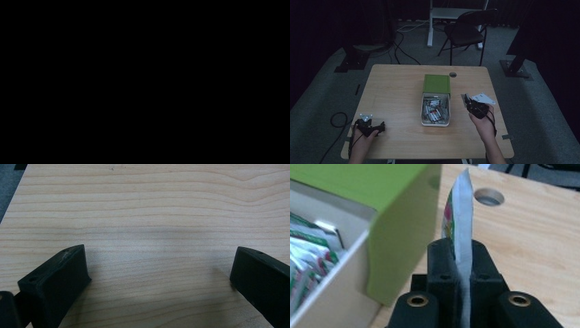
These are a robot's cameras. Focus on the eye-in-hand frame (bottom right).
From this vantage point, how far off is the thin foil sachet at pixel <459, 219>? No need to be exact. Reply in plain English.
Roughly 0.09 metres from the viewpoint.
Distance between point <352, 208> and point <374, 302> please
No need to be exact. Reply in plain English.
Around 0.09 metres, point to point.
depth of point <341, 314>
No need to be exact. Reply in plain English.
It's 0.18 metres away.
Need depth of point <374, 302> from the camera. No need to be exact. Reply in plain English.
Close to 0.24 metres.
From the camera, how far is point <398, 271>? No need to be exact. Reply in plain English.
Estimated at 0.25 metres.
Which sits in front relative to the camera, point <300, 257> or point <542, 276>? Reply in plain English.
The nearer one is point <300, 257>.
